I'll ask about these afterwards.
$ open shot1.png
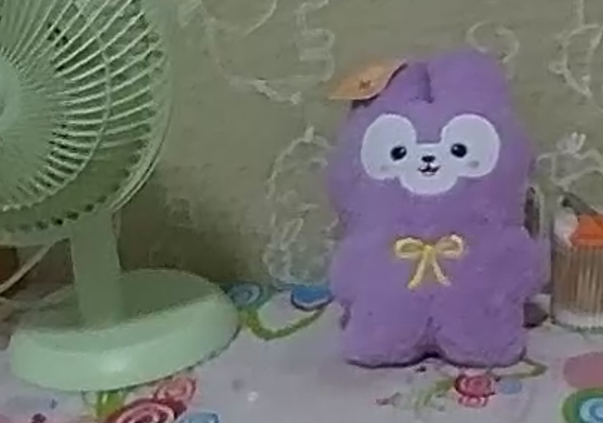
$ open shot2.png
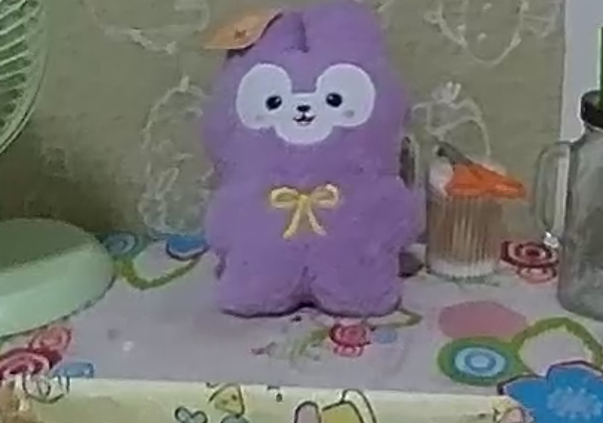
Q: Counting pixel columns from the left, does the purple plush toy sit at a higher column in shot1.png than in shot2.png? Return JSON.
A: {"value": "yes"}
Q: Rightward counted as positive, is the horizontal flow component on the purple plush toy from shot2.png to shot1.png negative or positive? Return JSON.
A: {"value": "positive"}
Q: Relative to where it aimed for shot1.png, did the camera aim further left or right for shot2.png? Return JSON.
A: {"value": "right"}
